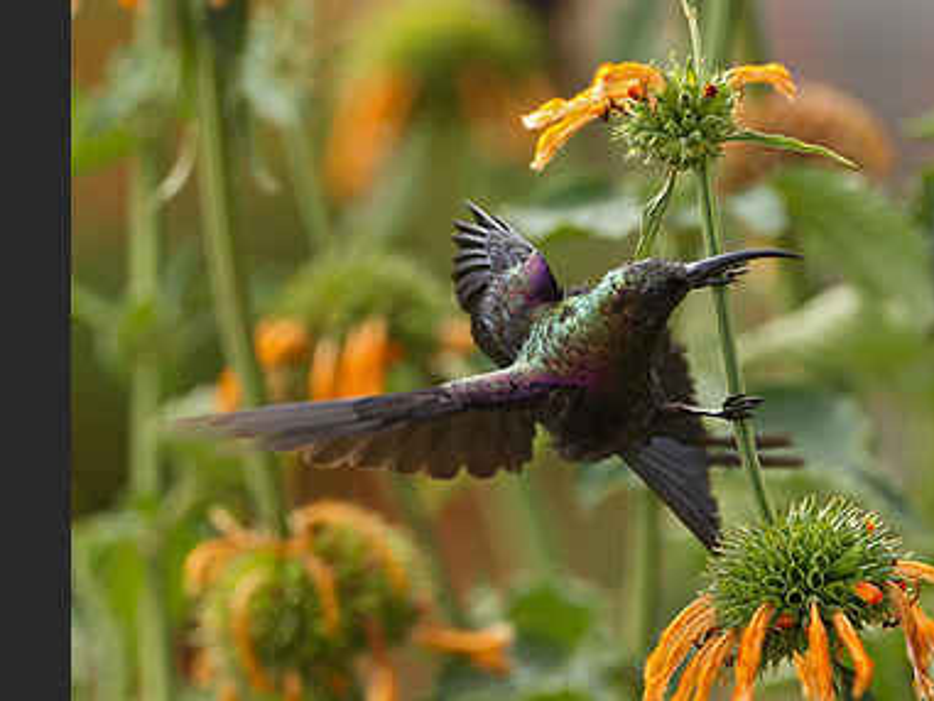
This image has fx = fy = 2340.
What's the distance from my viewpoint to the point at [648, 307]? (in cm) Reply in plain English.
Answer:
The point at [648, 307] lies at roughly 35.8 centimeters from the camera.
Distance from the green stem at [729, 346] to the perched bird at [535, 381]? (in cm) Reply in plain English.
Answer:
The actual distance between the perched bird at [535, 381] and the green stem at [729, 346] is close to 3.4 centimeters.
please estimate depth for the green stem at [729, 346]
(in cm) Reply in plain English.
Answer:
From the viewpoint of this photo, the green stem at [729, 346] is 35.9 centimeters away.
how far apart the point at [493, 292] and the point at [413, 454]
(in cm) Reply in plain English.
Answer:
The 3D distance between the point at [493, 292] and the point at [413, 454] comes to 3.4 centimeters.
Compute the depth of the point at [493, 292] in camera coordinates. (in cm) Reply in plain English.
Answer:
The z-distance from the camera to the point at [493, 292] is 40.2 centimeters.
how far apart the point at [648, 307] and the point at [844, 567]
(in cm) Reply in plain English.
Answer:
distance from the point at [648, 307] to the point at [844, 567] is roughly 6.3 centimeters
